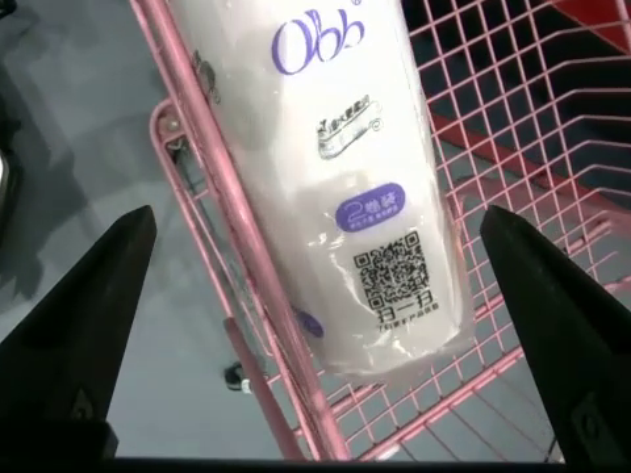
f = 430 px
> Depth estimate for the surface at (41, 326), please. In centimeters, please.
approximately 7.8 cm
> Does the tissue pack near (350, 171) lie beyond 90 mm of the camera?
yep
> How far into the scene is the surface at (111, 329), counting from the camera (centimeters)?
approximately 9.1 cm
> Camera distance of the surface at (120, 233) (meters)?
approximately 0.104 m
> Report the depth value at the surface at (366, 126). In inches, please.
approximately 5.7 in
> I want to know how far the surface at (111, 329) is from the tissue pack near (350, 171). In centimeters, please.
approximately 9.0 cm
